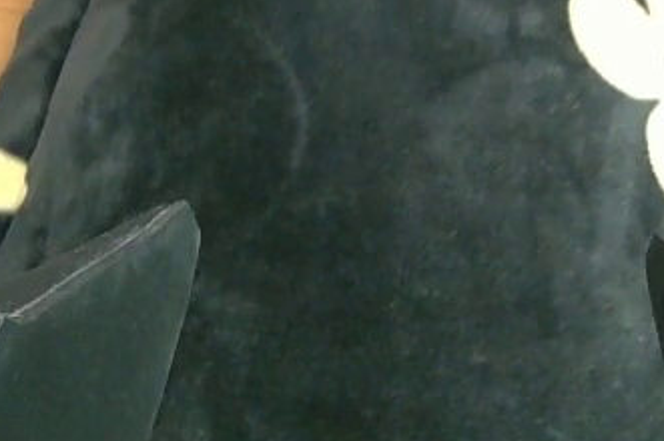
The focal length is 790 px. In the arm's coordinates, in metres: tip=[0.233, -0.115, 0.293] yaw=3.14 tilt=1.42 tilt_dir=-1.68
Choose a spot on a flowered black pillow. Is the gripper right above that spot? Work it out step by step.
Flowered black pillow: pixel (372, 5)
Where the gripper would land: (210, 335)
Gap right in the picture ≈ 0.024 m
Gap up in the picture ≈ 0.106 m
Picture right, in the arm's axes = (cos(yaw), sin(yaw)) = (cos(3.14), sin(3.14)) = (-1.000, 0.002)
Picture up, in the arm's axes = (-sin(yaw), cos(yaw)) = (-0.002, -1.000)
Move = gap right × picture right + gap up × picture up = 0.024 × (-1.000, 0.002) + 0.106 × (-0.002, -1.000) = (-0.024, -0.106) m
Goal = tip + move = (0.233, -0.115) + (-0.024, -0.106) = (0.209, -0.221) m
Length of the move = √((-0.024)² + (-0.106)²) = 0.109 m
Lined up (within 0.02 m)? 0.109 ≥ 0.02, so no
